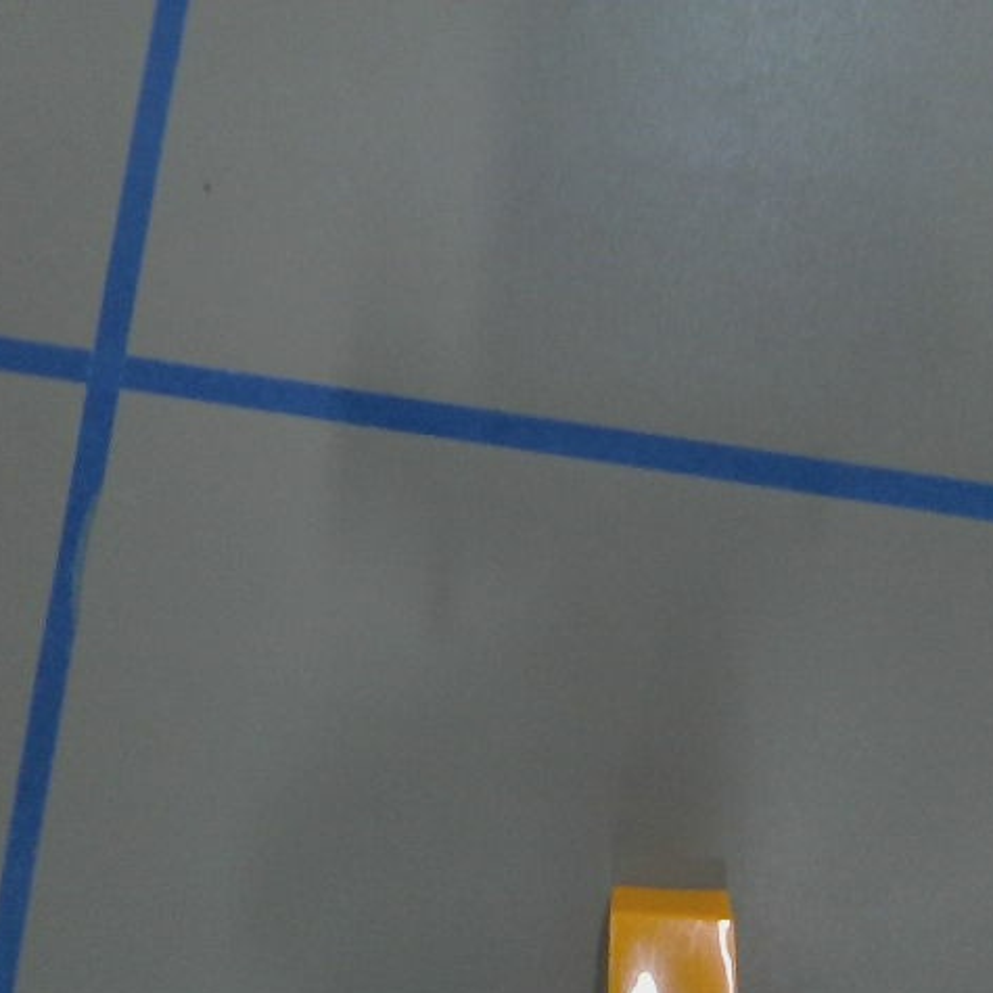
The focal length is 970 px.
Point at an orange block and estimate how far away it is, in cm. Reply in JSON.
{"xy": [672, 945], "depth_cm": 24.0}
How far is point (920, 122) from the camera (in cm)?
26.2
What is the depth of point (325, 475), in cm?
27.3
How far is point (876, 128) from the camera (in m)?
0.26
